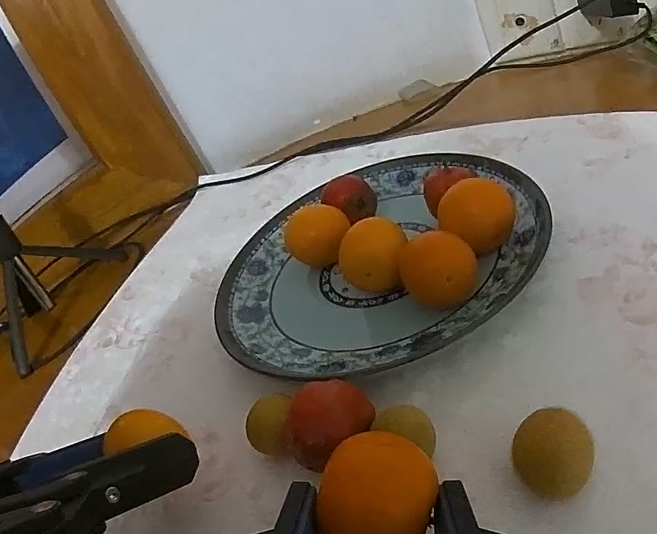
- the spot at (147,318) range from camera (inches): 12
- distant one of the red fruit located at (331,423), the spot at (211,425): spot at (211,425)
- sensor-to-spot at (590,304) distance (inches): 7
- measured depth of the spot at (406,490) (inches): 4
